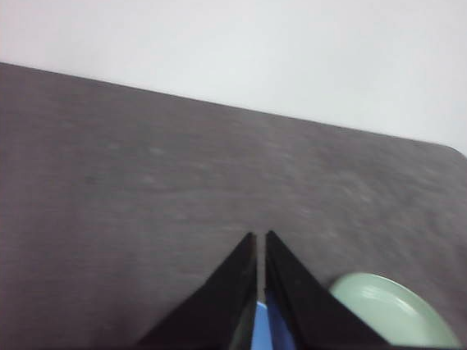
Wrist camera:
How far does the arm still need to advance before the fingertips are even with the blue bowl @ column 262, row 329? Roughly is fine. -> 8 in.
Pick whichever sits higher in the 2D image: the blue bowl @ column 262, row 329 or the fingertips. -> The fingertips.
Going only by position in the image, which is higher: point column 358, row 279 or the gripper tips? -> The gripper tips.
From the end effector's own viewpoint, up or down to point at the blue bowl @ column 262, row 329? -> Down.
